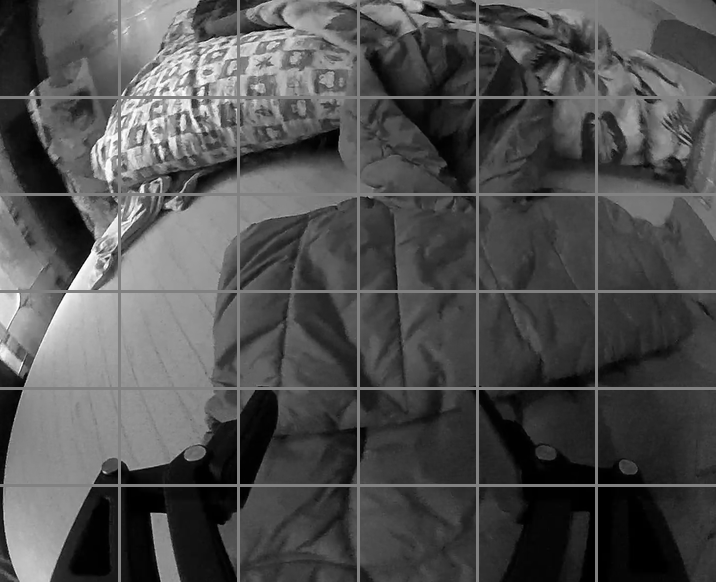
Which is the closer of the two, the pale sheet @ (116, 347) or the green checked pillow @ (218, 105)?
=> pale sheet
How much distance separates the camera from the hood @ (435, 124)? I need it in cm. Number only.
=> 36.4
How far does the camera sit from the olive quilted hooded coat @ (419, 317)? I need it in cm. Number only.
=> 18.2
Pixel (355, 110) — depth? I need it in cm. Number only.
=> 31.0
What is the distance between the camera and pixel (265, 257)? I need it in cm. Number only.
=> 22.7
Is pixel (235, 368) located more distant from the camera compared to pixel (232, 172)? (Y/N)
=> N
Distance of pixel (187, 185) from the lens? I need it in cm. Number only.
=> 44.0
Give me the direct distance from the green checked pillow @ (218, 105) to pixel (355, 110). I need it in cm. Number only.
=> 20.9
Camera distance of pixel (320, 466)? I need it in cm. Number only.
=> 15.3
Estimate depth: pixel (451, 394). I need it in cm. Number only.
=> 15.6
